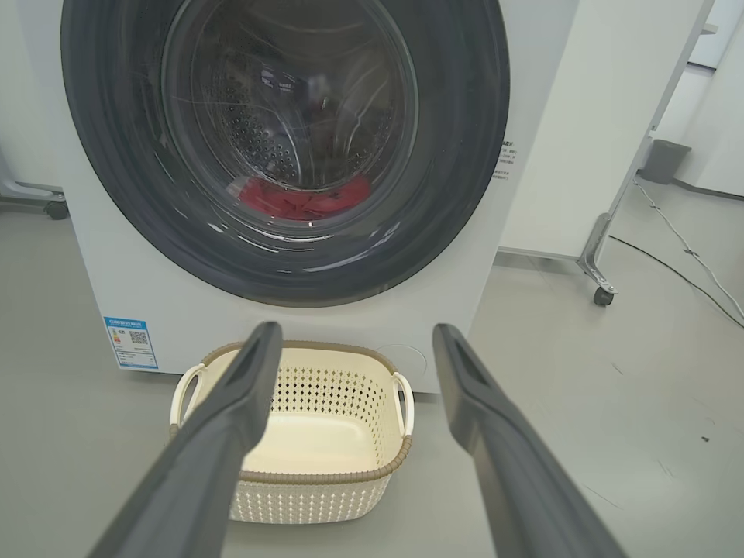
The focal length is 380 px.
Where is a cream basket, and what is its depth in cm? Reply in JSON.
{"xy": [325, 497], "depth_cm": 43.8}
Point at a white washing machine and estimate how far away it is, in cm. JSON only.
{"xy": [494, 222], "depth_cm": 51.4}
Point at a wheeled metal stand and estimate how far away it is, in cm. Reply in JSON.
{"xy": [600, 294], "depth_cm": 115.1}
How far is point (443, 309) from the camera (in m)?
0.593
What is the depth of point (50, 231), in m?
1.049
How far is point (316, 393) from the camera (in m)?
0.640
